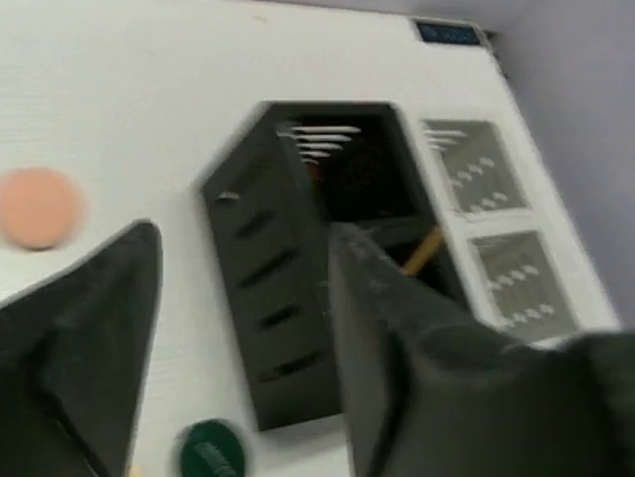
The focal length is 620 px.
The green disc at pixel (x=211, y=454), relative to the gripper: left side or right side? Easy: left.
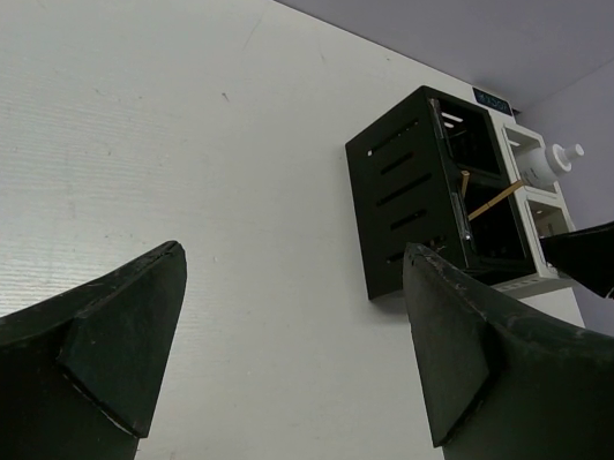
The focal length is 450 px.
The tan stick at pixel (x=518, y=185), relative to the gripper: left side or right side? Easy: right.
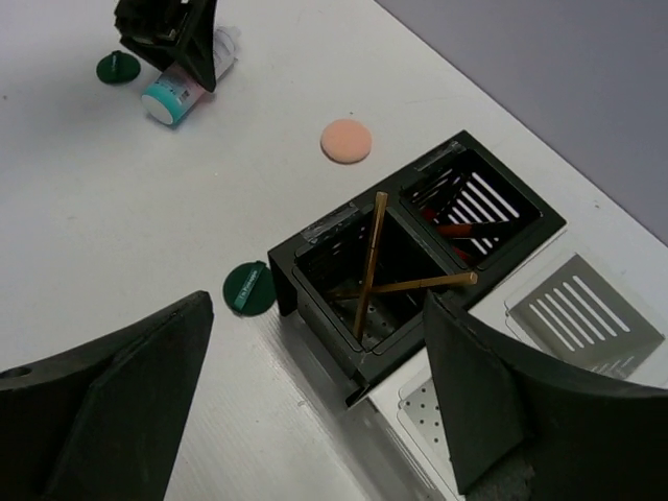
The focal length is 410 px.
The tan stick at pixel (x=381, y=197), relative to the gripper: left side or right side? Easy: right.
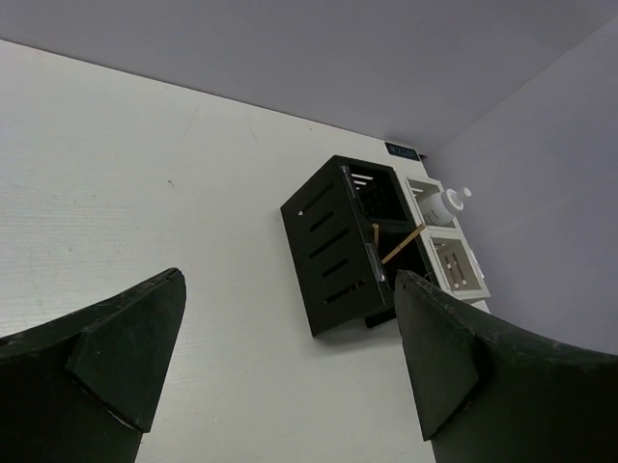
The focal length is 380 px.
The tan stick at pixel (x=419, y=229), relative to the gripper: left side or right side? Easy: right.
